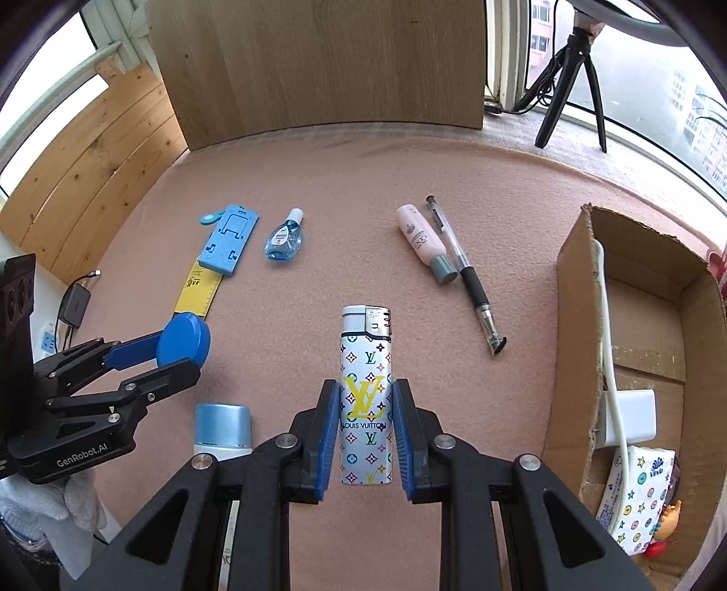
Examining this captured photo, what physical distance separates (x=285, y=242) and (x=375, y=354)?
147 mm

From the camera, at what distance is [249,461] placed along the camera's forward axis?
67mm

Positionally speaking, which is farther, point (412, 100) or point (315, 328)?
point (412, 100)

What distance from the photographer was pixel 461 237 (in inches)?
8.40

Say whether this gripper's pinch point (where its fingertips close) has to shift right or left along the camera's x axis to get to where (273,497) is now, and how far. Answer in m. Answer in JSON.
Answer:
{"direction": "left", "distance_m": 0.024}

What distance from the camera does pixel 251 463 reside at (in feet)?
0.22

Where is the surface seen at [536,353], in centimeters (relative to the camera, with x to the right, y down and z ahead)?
(11.7, 2.6, 16.4)

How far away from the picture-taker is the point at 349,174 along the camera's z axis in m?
0.27

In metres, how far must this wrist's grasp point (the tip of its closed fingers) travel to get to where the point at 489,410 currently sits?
0.09

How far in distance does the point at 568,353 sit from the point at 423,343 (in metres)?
0.10

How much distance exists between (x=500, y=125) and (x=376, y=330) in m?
0.37

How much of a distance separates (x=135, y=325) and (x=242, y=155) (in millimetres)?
291

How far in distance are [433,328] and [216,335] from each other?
175 millimetres

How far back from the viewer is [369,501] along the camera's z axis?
0.14 metres

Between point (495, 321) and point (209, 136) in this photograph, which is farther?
point (209, 136)

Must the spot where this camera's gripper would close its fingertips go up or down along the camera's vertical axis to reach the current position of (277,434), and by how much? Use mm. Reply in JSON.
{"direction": "down", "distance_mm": 44}

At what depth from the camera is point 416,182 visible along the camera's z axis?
25.0 centimetres

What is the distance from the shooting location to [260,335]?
0.21m

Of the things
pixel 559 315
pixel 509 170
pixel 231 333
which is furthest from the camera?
pixel 509 170

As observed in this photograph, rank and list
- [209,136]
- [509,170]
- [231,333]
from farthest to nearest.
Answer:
[209,136]
[509,170]
[231,333]

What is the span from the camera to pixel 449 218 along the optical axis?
0.735ft

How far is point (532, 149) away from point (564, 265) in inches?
7.97

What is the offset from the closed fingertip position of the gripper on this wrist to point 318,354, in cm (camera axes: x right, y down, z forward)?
(-3.4, -0.9, 6.3)

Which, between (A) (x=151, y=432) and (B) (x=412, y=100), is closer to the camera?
(A) (x=151, y=432)

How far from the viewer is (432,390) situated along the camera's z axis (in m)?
0.17

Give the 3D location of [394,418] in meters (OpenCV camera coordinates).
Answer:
(0.011, 0.041, 0.105)

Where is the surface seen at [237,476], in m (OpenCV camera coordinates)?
(-0.035, 0.044, 0.062)
